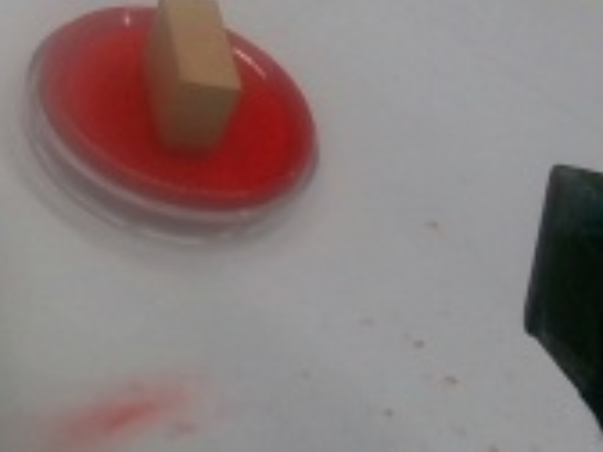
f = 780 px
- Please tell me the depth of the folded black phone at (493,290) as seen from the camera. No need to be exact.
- I can't spot any folded black phone.
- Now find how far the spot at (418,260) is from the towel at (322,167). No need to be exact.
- I can't find the towel in this picture.
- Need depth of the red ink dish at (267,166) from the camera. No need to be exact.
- around 201 millimetres
